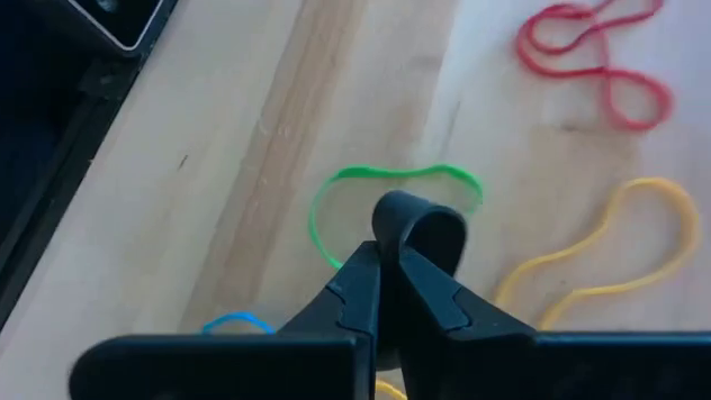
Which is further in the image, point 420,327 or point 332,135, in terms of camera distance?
point 332,135

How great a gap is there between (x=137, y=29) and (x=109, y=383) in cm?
18.0

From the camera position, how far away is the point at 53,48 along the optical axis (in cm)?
17.8

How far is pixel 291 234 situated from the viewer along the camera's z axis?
0.494 feet

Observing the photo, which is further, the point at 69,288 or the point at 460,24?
the point at 460,24

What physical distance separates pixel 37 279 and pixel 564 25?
0.849 ft

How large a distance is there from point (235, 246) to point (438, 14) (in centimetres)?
14.3

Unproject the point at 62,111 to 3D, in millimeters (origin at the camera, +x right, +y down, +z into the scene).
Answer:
(-142, -43, 175)

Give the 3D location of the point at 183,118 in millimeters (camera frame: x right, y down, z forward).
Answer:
(-80, -38, 170)

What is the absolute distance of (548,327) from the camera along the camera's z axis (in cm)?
13.3

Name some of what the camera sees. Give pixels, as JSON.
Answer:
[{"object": "black rubber band", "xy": [430, 224]}]

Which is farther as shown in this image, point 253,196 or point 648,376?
point 253,196

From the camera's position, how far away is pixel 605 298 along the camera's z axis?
13.5cm

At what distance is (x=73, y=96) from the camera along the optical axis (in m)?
0.177

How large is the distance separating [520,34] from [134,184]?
0.619 feet

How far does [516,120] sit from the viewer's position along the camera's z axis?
0.157m

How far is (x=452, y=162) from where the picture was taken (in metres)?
0.154

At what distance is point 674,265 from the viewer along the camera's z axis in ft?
0.447
